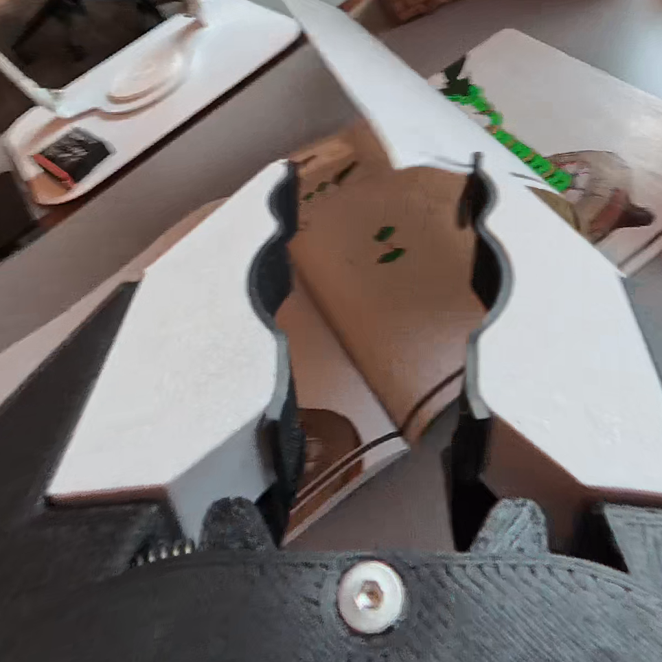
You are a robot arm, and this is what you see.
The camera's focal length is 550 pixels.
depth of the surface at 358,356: 23 centimeters
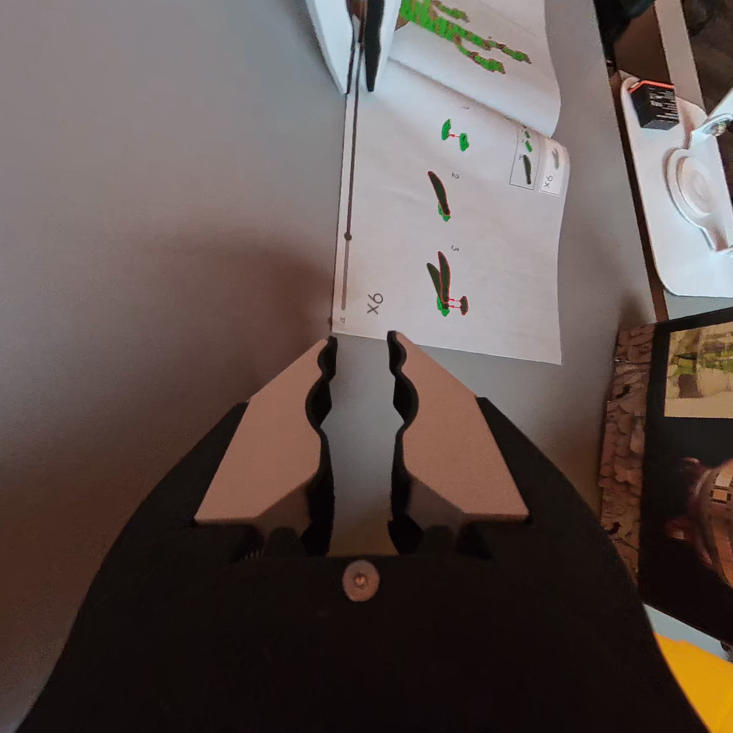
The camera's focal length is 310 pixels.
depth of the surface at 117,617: 5 centimeters
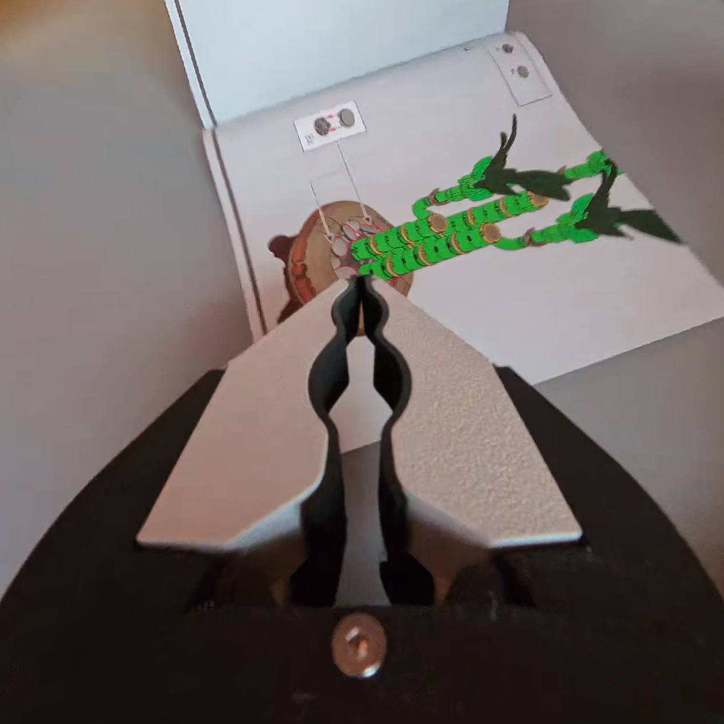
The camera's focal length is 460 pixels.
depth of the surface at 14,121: 28 centimeters
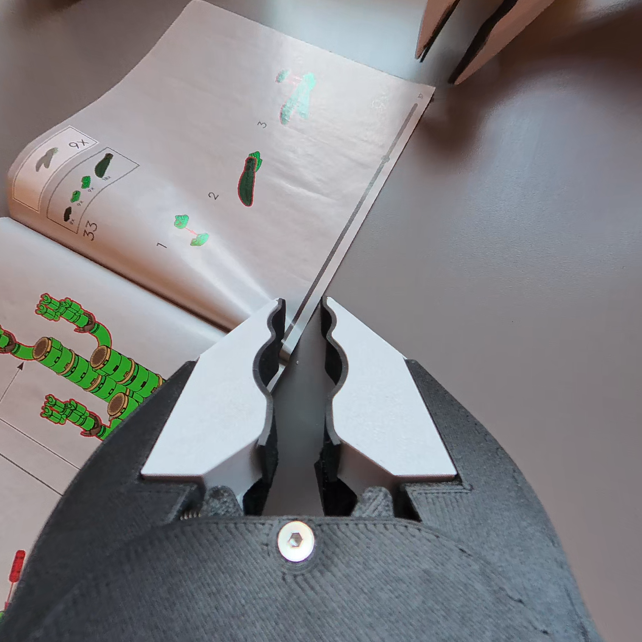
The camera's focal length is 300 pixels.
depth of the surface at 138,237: 16 centimeters
